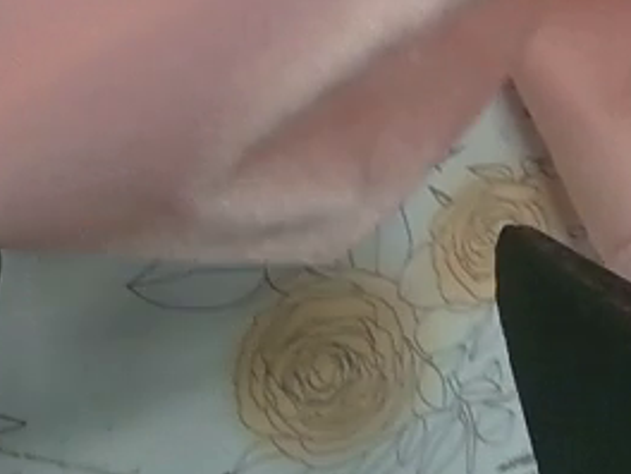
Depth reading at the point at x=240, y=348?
18.3 cm

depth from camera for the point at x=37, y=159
12.4 cm

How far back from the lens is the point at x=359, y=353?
19.1 cm

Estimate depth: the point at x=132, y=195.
12.7 cm

